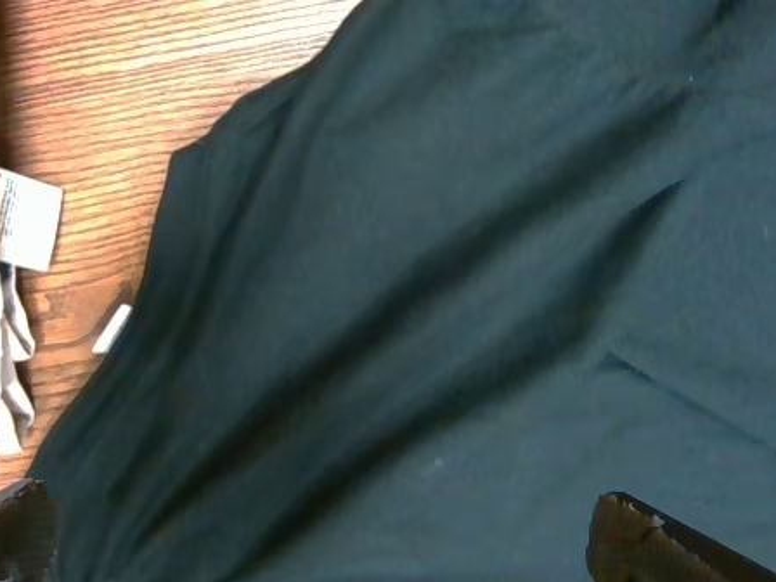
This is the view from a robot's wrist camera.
> which way must the small white label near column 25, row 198 travel sideways to end up centred in the photo? Format: JSON
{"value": "right"}
> Using the wrist camera's axes, express the position of the small white label near column 25, row 198 relative to the cloth near column 506, row 305 as left/right, up/down and forward/back distances. Measure in m. Count right and up and forward as positive. Format: JSON
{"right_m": -0.211, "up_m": 0.045, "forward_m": -0.022}
